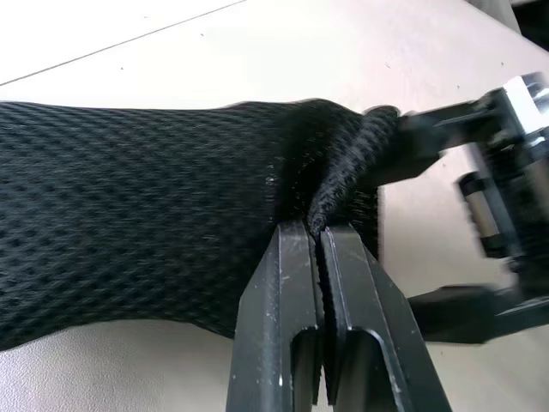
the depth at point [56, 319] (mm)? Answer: 82 millimeters
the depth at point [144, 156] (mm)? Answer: 93 millimeters
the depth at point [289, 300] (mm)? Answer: 63 millimeters
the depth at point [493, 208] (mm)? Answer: 124 millimeters
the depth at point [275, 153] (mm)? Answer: 96 millimeters
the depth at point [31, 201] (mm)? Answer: 85 millimeters
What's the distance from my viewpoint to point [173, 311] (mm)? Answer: 87 millimeters
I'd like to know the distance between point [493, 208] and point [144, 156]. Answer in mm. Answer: 122 millimeters
